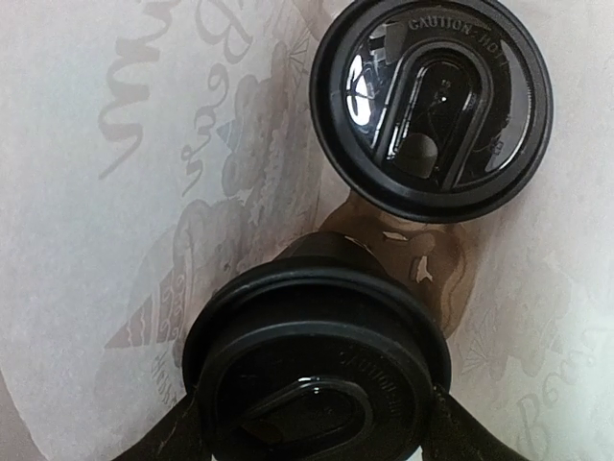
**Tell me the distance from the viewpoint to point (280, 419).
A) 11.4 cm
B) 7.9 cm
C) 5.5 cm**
B) 7.9 cm

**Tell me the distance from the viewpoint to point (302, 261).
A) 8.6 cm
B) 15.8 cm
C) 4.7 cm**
A) 8.6 cm

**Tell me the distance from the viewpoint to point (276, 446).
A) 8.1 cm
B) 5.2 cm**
A) 8.1 cm

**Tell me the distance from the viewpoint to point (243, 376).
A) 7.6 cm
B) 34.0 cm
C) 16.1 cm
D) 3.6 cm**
A) 7.6 cm

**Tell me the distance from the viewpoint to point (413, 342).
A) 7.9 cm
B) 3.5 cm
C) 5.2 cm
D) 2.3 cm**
A) 7.9 cm

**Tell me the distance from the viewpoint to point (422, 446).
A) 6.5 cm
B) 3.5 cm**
A) 6.5 cm

